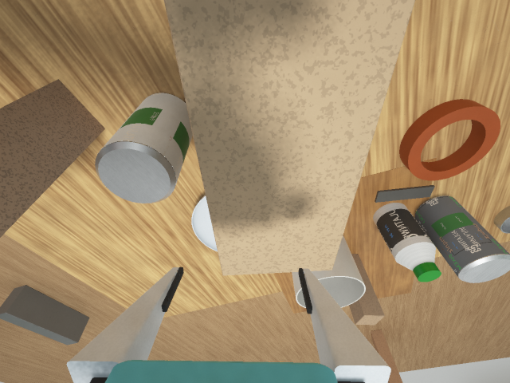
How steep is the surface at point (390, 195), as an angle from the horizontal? 2 deg
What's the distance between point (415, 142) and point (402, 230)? 136 mm
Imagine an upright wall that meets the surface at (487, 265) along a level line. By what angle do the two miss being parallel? 89 deg
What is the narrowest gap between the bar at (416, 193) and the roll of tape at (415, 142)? 30 mm
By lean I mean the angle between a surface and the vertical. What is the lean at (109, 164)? 90 deg
